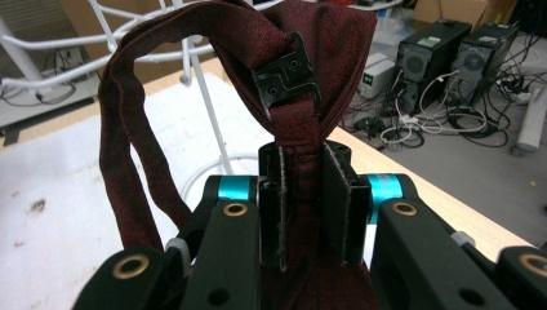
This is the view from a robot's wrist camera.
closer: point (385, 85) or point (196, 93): Point (196, 93)
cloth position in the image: (303, 129)
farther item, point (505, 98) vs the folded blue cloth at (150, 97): No folded blue cloth in this image
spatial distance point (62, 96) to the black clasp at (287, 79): 206 centimetres
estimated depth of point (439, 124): 137 centimetres
